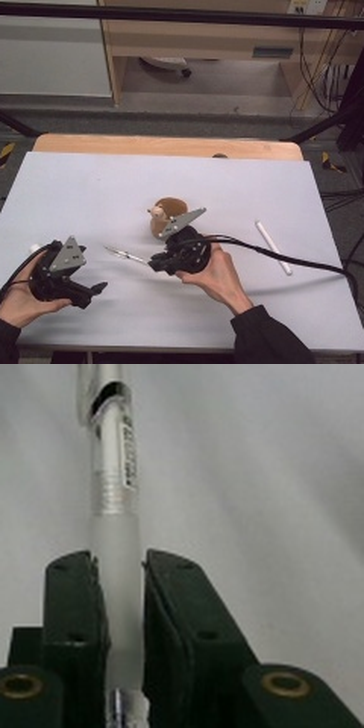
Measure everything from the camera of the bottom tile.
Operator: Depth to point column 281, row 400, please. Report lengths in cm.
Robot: 21.3 cm.
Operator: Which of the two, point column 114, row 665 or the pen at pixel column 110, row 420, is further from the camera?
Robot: The pen at pixel column 110, row 420.
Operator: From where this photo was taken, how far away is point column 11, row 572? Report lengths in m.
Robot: 0.183 m.
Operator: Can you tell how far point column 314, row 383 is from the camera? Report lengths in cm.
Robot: 21.7 cm.
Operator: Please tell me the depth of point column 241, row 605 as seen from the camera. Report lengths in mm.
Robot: 178 mm.
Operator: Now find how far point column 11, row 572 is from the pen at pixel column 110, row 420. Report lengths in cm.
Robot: 8.4 cm.
